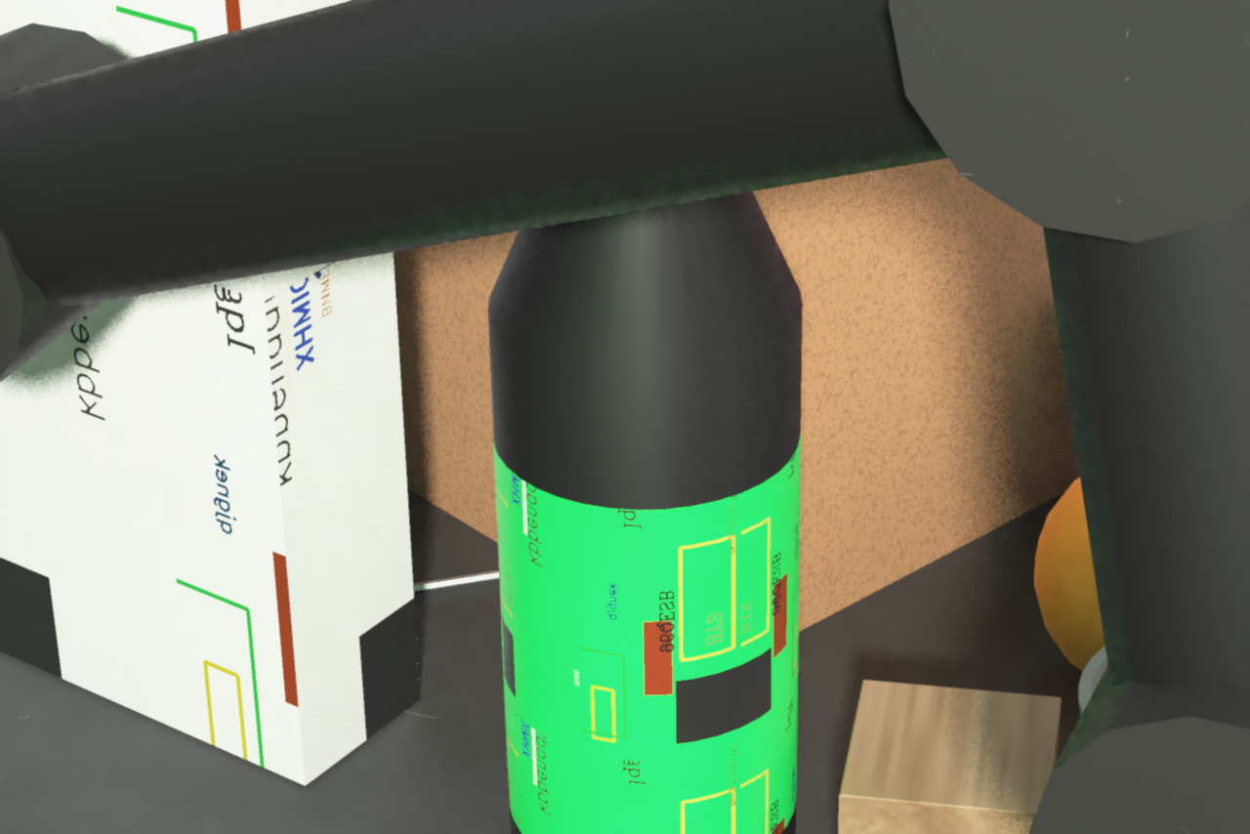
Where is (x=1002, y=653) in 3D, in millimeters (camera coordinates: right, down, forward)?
(116, 73, 931)

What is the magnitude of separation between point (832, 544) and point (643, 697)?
206 millimetres

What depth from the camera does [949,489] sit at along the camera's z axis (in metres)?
0.970

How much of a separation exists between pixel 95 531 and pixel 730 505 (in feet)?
0.795

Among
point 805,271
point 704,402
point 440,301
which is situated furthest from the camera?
point 440,301

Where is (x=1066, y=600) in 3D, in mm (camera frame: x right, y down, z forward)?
(129, 53, 882)

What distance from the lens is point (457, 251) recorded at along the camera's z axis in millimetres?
952

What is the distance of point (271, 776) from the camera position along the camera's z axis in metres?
0.881

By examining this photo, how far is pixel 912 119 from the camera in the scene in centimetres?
50.7

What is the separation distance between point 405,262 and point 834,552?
0.168 m

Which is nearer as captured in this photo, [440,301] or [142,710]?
[142,710]

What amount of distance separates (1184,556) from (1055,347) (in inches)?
18.82

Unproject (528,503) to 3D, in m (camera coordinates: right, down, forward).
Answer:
(-0.023, 0.021, 0.732)

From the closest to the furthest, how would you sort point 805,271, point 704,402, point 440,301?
point 704,402
point 805,271
point 440,301

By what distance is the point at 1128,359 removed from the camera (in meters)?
0.496

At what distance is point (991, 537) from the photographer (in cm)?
99.0

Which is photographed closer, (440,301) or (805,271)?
(805,271)

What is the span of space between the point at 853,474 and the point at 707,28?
0.421m

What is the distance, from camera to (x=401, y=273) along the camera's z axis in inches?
38.63

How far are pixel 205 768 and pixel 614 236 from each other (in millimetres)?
266

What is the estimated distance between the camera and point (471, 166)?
1.894ft

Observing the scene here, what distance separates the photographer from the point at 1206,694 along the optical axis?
514 mm
